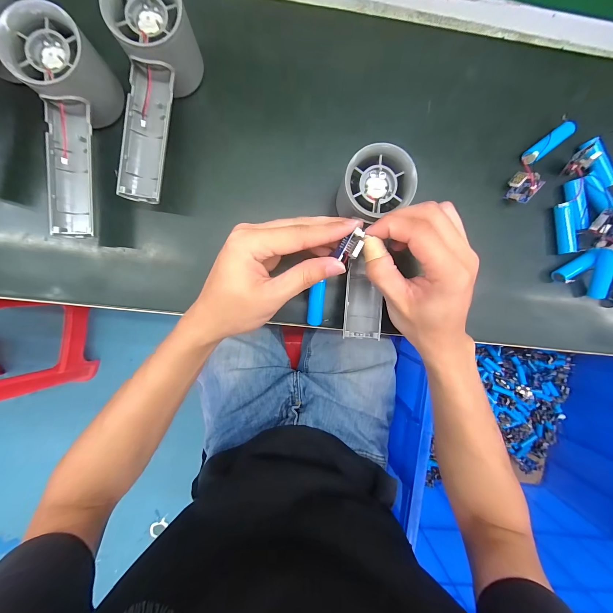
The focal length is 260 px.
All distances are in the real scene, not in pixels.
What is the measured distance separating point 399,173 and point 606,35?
291 mm

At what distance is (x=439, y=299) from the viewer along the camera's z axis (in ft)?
0.617

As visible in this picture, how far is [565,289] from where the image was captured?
291mm

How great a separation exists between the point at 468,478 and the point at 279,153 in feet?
1.251

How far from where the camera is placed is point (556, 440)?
28.04 inches

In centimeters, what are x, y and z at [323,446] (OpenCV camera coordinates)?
(2.6, 20.5, 39.0)

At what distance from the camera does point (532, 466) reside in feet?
2.348

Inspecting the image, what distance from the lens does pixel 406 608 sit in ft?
0.682

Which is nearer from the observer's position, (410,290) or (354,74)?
(410,290)

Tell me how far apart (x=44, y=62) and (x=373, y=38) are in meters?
0.280

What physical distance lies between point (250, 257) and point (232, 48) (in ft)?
0.730

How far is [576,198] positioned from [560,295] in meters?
0.102

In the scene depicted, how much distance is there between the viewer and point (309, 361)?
48.7cm

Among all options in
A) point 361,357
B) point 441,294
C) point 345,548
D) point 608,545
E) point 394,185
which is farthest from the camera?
point 608,545

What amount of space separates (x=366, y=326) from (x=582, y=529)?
2.631 ft

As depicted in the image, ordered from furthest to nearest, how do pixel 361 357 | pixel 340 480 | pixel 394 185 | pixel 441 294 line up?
1. pixel 361 357
2. pixel 340 480
3. pixel 394 185
4. pixel 441 294

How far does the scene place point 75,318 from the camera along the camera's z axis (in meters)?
0.804

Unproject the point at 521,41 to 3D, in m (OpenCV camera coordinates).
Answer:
(0.219, -0.269, 0.269)

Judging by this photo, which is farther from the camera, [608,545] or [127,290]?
[608,545]

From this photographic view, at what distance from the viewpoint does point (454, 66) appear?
261 mm

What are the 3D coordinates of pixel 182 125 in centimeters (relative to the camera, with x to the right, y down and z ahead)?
(-11.7, -17.1, 25.1)

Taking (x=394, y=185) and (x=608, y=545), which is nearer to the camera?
(x=394, y=185)

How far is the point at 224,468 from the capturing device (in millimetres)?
358
